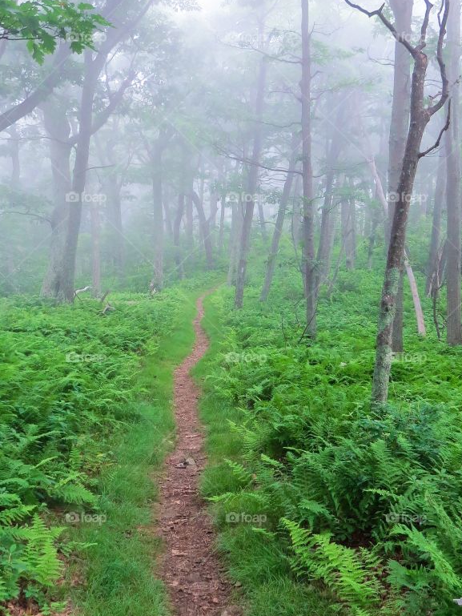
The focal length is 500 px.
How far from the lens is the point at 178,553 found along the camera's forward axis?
5.22 metres

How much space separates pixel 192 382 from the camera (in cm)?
1178

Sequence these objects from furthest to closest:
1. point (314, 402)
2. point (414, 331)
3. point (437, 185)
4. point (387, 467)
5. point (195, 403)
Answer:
point (437, 185)
point (414, 331)
point (195, 403)
point (314, 402)
point (387, 467)

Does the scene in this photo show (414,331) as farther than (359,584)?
Yes

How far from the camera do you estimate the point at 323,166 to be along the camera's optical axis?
36.3m

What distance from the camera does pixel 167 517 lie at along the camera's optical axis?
5.89m

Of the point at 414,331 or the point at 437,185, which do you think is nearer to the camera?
the point at 414,331

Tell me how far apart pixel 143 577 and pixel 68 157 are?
83.4 ft

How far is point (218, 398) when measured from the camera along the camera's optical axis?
9.66 metres

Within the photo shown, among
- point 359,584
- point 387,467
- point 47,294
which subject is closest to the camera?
point 359,584

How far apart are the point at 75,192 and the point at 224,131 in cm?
1244

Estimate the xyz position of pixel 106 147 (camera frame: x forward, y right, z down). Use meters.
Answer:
(39.91, -9.98, -12.79)

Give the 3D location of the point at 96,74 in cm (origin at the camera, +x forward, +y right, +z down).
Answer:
(2129, -573, -995)

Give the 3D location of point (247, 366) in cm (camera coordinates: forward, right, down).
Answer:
(1038, 35, 122)

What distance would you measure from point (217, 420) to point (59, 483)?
382 cm

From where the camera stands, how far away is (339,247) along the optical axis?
4138 cm

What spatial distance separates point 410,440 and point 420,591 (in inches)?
79.3

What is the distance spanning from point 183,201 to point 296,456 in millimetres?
38598

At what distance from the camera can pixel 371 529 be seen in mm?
4486

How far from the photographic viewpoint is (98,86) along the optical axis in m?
24.1

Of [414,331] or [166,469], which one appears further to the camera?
[414,331]

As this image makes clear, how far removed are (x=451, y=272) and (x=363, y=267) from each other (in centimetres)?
1668

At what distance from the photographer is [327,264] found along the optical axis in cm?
2611
